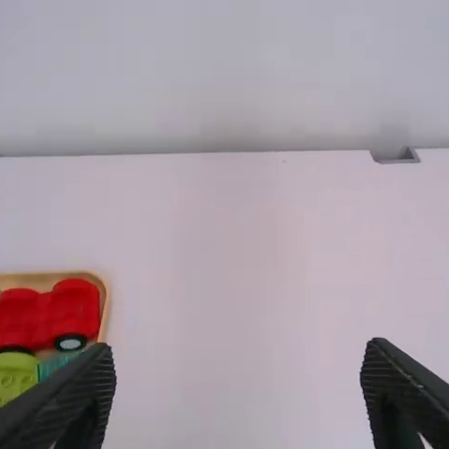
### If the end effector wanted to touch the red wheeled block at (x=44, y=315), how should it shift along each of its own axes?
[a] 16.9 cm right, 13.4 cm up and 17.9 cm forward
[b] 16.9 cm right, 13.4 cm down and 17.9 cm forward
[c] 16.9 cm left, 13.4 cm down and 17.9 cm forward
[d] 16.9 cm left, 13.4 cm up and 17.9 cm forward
c

